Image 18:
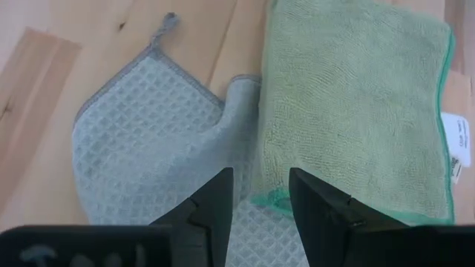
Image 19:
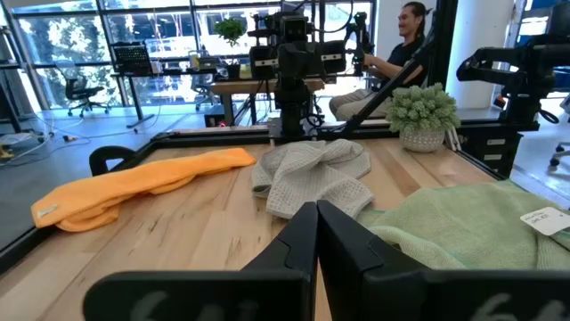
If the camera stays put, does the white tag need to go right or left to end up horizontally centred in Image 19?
left

